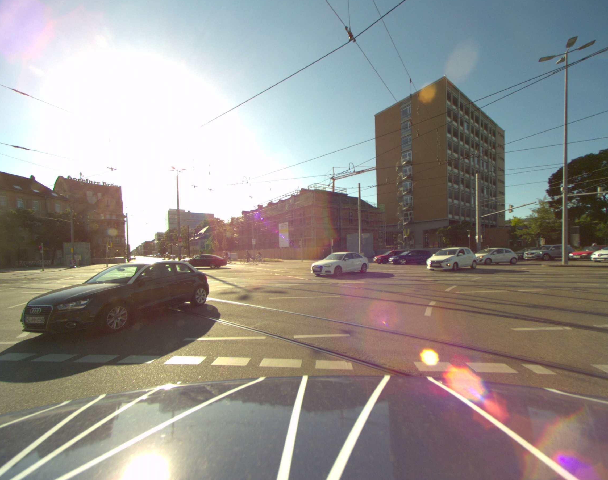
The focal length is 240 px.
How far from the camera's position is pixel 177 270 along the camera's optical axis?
6.66 metres

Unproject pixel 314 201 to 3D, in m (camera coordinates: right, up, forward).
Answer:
(1.92, 7.16, 45.60)

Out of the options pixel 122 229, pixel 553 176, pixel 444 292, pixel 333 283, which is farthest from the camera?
pixel 122 229

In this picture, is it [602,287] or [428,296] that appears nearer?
[428,296]

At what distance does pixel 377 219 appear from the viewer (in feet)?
188

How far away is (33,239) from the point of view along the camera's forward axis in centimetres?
5308

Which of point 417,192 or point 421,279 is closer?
point 421,279

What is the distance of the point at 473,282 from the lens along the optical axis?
36.2ft

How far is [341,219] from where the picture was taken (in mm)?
49138

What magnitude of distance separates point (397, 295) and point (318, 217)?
3810 cm

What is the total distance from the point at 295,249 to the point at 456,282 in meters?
32.9

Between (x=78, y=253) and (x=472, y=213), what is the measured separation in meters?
85.2

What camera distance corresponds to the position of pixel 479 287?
382 inches

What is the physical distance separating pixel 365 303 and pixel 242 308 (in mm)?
3839

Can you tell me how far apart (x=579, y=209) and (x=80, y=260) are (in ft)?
317

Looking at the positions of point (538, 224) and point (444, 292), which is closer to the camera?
point (444, 292)

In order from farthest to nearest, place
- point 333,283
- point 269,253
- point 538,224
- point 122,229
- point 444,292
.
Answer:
point 122,229 > point 269,253 > point 538,224 > point 333,283 > point 444,292

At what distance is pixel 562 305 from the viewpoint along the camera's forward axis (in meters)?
6.57

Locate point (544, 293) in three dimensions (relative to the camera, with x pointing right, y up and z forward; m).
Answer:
(8.35, -1.86, 8.24)

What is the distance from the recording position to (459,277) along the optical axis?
13204 millimetres

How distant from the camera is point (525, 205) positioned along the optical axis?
25.4m

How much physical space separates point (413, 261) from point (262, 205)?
56.0 m

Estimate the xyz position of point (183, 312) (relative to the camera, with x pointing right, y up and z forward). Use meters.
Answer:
(-3.50, -2.11, 6.97)
